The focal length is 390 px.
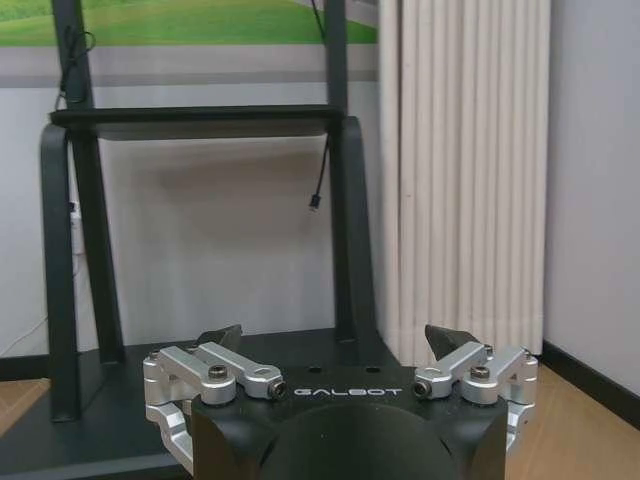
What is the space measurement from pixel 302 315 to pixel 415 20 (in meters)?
0.72

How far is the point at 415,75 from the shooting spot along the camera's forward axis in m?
0.81

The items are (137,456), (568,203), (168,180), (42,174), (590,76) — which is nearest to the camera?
(137,456)

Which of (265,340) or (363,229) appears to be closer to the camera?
(363,229)

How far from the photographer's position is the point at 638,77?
66.8 centimetres

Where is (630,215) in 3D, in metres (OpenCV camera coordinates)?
(0.569, -0.047, 0.697)

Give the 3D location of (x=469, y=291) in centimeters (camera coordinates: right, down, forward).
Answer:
(34.9, 11.3, 88.1)

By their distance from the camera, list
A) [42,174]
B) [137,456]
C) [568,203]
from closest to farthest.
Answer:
1. [137,456]
2. [42,174]
3. [568,203]

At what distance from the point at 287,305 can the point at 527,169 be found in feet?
2.12

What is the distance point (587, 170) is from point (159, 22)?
0.97 meters

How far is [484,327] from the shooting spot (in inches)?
35.11

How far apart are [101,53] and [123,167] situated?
255 mm

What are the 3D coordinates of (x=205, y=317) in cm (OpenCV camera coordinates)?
(-27.8, 19.4, 99.5)

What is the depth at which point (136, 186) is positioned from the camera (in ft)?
3.05

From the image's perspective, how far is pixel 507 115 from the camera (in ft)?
2.73

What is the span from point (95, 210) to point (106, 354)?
1.032ft

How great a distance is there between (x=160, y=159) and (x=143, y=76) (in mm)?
190

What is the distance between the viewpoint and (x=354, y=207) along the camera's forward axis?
72.7 cm

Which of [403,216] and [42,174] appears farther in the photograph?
[403,216]

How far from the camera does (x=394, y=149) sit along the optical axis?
33.26 inches

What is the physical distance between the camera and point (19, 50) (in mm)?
858

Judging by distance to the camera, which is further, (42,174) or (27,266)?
(27,266)

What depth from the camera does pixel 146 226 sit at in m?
0.95
